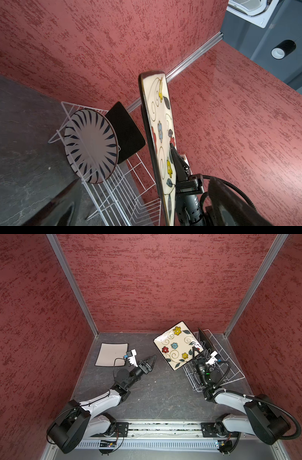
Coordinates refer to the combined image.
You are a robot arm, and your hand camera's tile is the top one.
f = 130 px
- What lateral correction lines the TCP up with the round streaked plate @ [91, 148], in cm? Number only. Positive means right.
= -15.5
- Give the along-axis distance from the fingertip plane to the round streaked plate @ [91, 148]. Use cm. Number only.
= 22.9
